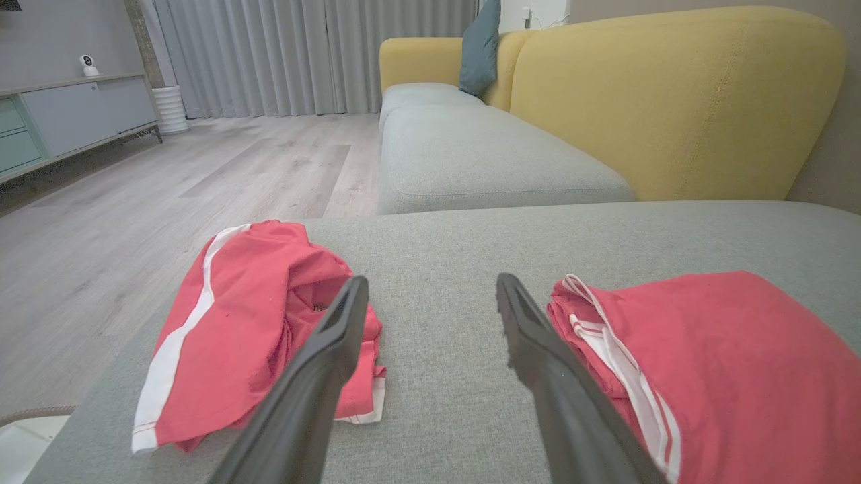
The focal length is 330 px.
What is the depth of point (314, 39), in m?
3.170
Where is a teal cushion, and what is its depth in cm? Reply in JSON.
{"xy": [482, 31], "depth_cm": 171.9}
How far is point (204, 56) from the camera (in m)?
3.141
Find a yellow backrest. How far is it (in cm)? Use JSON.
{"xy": [689, 95], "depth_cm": 61.7}
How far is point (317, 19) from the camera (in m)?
3.085
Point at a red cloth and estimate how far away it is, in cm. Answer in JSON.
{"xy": [264, 281], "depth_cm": 25.0}
